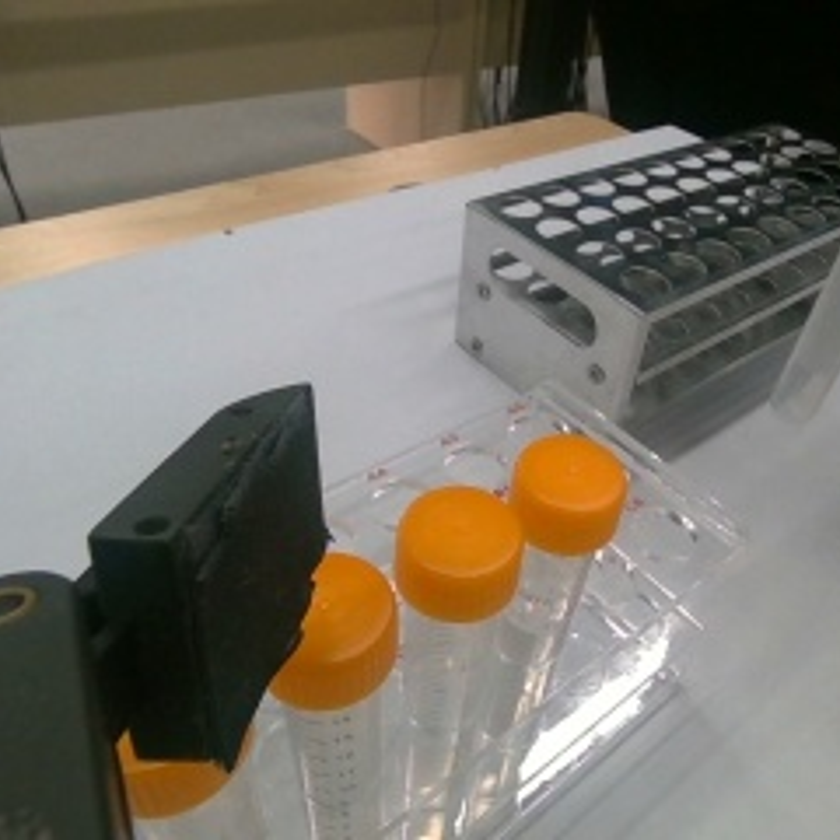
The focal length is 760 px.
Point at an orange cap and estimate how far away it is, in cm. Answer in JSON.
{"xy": [337, 670], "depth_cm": 10.4}
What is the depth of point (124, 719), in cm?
6.6
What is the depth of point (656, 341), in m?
0.299
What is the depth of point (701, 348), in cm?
32.2
